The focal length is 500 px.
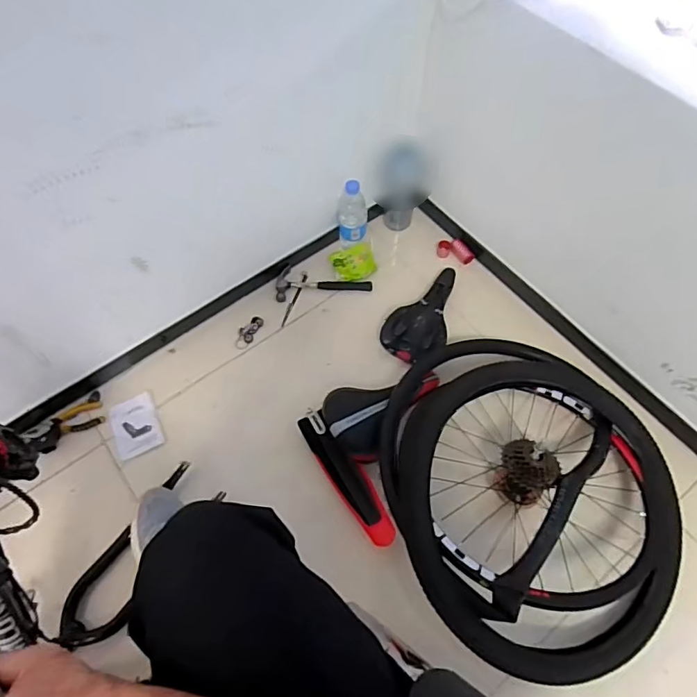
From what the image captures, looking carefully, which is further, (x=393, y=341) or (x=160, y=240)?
(x=393, y=341)

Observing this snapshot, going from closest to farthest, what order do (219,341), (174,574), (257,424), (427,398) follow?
(174,574) → (427,398) → (257,424) → (219,341)

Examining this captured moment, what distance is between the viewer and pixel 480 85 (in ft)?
3.103

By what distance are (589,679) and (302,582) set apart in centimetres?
60.6

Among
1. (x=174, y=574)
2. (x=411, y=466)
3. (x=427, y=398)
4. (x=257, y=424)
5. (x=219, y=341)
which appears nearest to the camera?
(x=174, y=574)

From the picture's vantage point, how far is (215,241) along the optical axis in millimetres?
1010

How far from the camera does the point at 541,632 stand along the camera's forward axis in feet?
2.770

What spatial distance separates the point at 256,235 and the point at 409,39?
49.8 centimetres

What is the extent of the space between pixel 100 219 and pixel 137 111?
0.589 ft

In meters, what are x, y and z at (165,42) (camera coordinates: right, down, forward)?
(-0.289, -0.485, 0.790)

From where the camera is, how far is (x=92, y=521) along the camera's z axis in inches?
36.84

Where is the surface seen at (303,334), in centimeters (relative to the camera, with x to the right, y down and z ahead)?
(-10.4, -3.2, 113.6)

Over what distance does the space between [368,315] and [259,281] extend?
263 millimetres

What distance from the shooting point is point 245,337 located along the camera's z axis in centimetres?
113.4

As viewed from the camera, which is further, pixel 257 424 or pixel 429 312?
pixel 429 312

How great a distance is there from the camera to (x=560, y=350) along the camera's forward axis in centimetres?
114.0

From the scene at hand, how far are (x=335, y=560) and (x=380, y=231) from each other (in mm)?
850

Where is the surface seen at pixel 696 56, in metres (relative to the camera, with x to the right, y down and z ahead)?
(0.512, -0.429, 0.734)

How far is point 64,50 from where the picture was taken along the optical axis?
67.5 centimetres

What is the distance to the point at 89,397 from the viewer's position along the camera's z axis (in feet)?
3.510

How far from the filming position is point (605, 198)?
0.914m

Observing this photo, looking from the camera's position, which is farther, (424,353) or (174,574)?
(424,353)

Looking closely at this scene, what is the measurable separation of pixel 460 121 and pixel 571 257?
361mm
